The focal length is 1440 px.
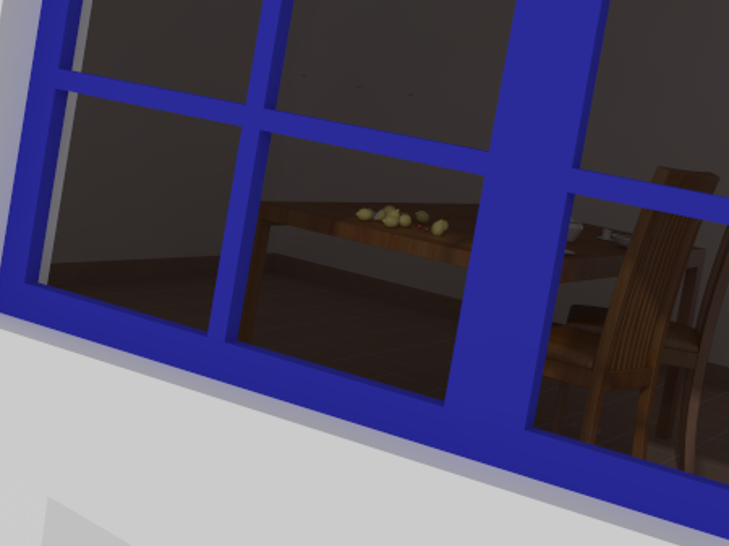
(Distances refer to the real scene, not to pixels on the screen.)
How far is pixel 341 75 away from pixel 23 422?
19.2 feet

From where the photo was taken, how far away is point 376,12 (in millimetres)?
7711

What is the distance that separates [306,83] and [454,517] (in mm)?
6306

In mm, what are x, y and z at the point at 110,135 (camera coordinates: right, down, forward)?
(-1173, -638, 6617)

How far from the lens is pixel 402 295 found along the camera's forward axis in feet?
25.2

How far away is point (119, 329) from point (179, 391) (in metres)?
0.20

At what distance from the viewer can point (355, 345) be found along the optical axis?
20.7 feet

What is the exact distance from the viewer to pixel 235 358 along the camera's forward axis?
2045 mm

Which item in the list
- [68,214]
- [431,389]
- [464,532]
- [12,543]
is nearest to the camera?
[464,532]

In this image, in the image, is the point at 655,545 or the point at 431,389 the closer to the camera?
the point at 655,545

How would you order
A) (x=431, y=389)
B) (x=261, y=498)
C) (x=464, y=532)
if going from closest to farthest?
(x=464, y=532) < (x=261, y=498) < (x=431, y=389)

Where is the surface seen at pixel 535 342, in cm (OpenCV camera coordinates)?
(22, 9, 183)

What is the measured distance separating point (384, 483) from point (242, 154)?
51 centimetres

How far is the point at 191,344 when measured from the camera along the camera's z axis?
6.83ft

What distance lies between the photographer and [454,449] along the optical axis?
6.19 feet

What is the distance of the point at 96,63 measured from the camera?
21.1 feet

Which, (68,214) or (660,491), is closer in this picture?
(660,491)

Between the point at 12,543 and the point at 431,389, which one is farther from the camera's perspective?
the point at 431,389

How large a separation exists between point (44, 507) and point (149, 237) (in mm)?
4990

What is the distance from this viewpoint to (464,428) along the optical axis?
1877mm

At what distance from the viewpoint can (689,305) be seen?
17.9 feet

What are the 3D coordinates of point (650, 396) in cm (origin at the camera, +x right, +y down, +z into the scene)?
(86, 37, 438)

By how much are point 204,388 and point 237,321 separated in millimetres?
116
